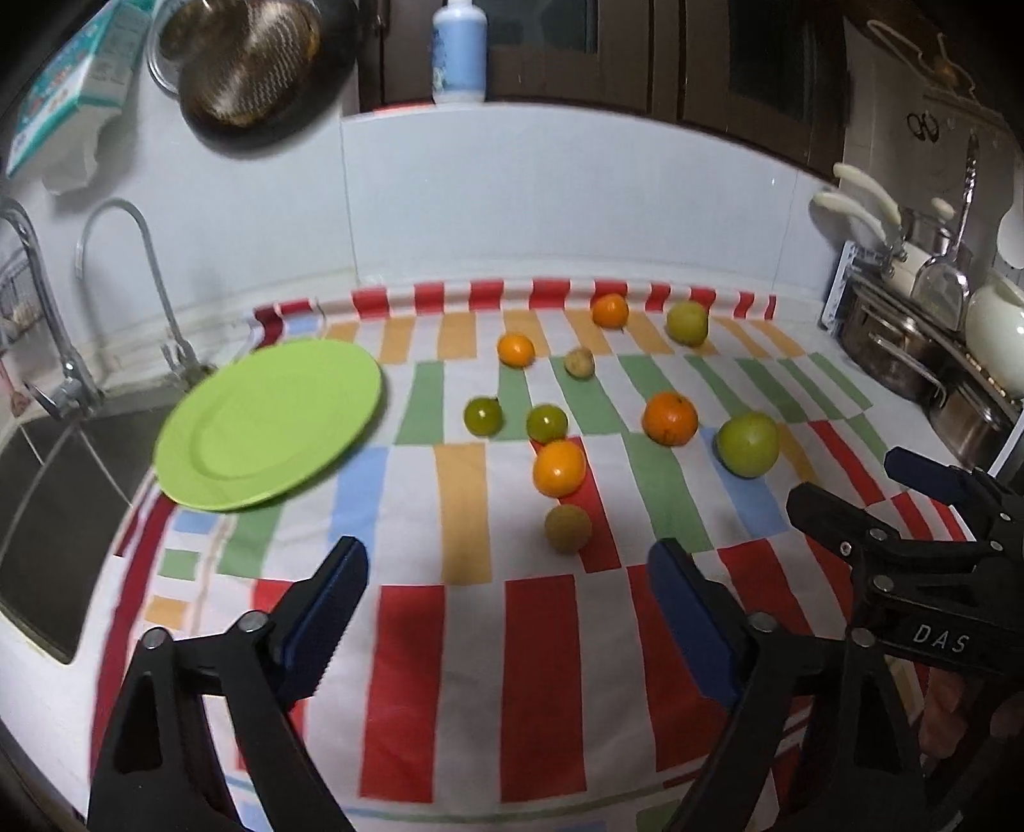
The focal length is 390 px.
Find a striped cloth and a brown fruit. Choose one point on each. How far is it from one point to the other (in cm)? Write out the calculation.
Striped cloth: pixel (409, 671), depth ~ 16.1 cm
Brown fruit: pixel (566, 527), depth ~ 20.7 cm
Offset in the image plane ~ 10.2 cm
Depth offset = 20.7 - 16.1 = 4.6 cm
Distance = sqrt(offset in the image plane**2 + depth offset**2) = sqrt(10.2**2 + 4.6**2) = 11.2 cm
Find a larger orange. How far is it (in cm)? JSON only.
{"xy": [669, 418], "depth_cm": 26.5}
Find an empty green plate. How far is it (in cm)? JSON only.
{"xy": [268, 422], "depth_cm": 29.2}
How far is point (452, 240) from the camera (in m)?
0.410
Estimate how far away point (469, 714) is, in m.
0.146
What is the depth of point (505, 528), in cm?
22.7
